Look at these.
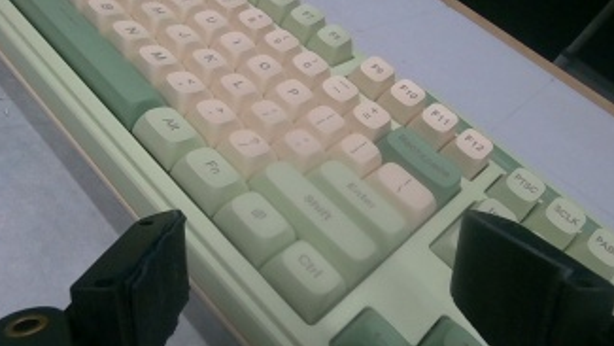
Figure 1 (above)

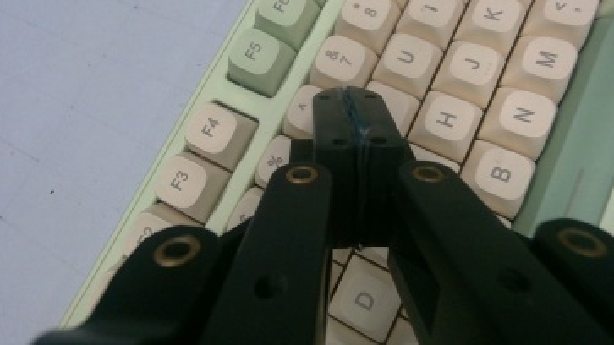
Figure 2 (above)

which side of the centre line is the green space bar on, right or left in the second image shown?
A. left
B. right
B
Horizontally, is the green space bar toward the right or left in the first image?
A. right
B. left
B
